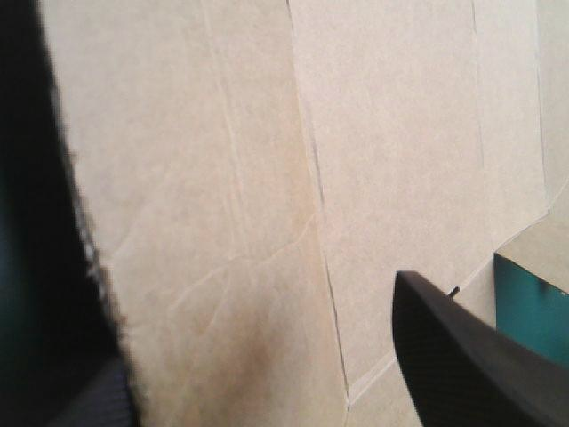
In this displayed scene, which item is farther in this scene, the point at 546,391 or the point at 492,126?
the point at 492,126

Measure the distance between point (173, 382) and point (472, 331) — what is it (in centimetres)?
7.3

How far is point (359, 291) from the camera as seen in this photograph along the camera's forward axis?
0.627 feet

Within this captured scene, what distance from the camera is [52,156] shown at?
0.096m

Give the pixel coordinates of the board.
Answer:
[267, 133]

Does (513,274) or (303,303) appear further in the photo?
(513,274)

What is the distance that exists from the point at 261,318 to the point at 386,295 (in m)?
0.086

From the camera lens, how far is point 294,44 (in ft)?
0.503

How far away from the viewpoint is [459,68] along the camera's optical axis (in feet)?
0.826

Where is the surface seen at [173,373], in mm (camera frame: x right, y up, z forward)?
(-27, -46, 112)

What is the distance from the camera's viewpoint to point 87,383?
71 millimetres

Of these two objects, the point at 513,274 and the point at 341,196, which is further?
the point at 513,274

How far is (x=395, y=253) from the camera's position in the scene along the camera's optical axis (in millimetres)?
212

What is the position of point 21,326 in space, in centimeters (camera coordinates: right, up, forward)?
(-5.5, -2.9, 9.4)

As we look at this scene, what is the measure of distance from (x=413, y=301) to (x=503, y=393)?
3.7 cm

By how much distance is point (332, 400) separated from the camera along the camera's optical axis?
180mm

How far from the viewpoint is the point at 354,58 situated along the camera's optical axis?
18.0 cm

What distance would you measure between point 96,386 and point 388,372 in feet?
0.564
